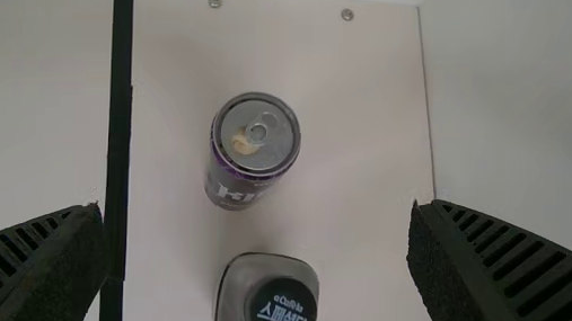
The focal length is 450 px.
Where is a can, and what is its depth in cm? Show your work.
Position in the image: (255, 127)
Edges: (211, 147), (296, 157)
Span in pixels = sqrt((296 - 211)**2 + (157 - 147)**2) = 86 px
Real span ~ 5.3 cm
Distance = focal length * real span / span in pixels = 450 * 5.3 / 86 = 27.7 cm
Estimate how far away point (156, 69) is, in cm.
42.2
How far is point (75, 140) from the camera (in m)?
0.40
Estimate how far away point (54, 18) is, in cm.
41.1
